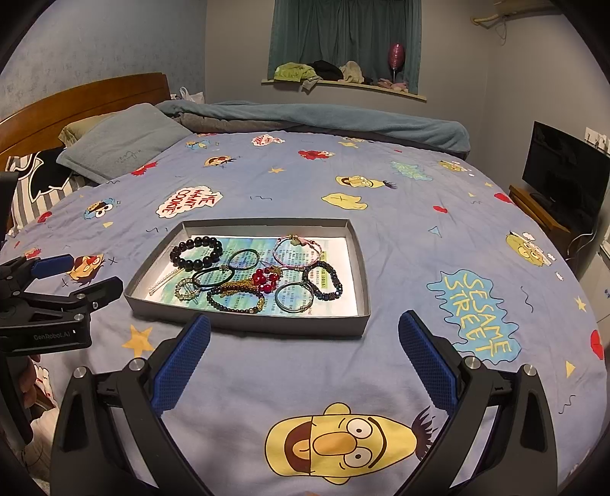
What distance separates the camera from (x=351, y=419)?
0.168 m

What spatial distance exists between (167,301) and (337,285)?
226 millimetres

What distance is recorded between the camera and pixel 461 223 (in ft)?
1.397

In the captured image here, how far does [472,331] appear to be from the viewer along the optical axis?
0.225 metres

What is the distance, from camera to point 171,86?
1429 mm

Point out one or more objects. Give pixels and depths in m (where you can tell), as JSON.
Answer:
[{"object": "pearl hair clip", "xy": [164, 281], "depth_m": 0.299}, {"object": "wooden headboard", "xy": [83, 99]}, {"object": "blue cartoon-print sheet", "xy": [400, 229], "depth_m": 0.405}, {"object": "red bead bracelet", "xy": [266, 281]}, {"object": "shallow grey tray", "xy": [248, 324], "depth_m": 0.238}, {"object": "gold chain", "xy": [239, 284]}]

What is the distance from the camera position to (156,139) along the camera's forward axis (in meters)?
0.892

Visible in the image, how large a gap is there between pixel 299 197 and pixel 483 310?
41.7 cm

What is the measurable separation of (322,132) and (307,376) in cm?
116.1

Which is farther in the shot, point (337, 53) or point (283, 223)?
point (337, 53)

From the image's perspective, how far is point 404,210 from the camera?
467 mm

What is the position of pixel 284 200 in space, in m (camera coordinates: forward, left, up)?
(0.496, 0.038, 0.107)

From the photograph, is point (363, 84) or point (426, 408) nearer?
point (426, 408)

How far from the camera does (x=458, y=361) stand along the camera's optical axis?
65 mm

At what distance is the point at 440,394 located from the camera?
62 millimetres

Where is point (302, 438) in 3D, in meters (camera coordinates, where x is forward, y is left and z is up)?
(0.154, 0.000, -0.162)

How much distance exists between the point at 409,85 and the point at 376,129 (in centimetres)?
139.4

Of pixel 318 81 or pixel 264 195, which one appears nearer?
pixel 264 195
